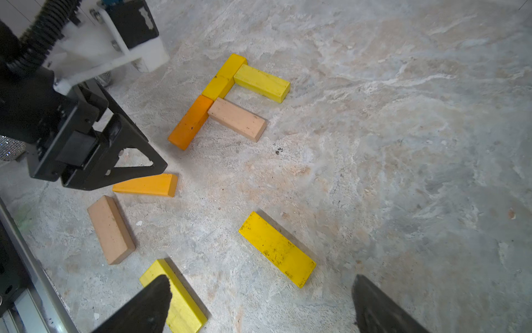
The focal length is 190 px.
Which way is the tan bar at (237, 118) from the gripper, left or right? left
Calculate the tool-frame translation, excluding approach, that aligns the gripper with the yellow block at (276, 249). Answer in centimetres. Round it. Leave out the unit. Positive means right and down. +2, +8
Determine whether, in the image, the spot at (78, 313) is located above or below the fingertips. below
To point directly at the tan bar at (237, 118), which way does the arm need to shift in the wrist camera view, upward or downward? up
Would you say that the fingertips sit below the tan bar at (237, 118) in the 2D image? yes
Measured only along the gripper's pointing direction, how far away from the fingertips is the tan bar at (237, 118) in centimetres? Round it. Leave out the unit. 23
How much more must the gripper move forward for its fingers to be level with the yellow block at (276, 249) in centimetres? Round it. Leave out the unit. 9
